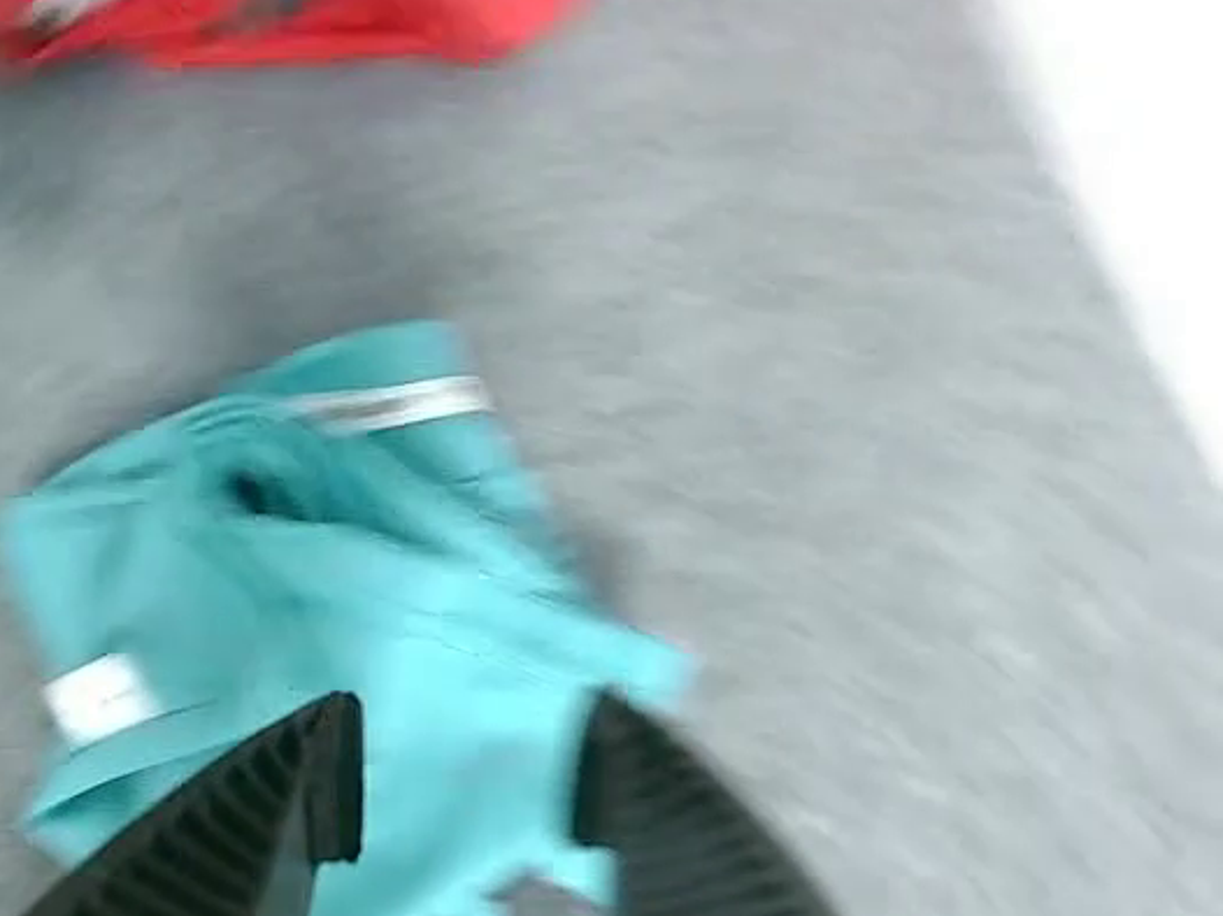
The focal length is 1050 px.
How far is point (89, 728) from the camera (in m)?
0.250
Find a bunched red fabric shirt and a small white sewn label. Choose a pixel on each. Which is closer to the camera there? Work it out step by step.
Bunched red fabric shirt: pixel (268, 19), depth ≈ 32.6 cm
Small white sewn label: pixel (96, 693), depth ≈ 25.2 cm
Comparison: 25.2 < 32.6
Closer: small white sewn label
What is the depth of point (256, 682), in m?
0.249
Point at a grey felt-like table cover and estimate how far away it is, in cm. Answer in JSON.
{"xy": [854, 447], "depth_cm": 35.9}
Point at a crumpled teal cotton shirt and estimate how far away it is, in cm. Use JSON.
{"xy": [317, 517], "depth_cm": 26.5}
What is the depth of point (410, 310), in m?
0.343
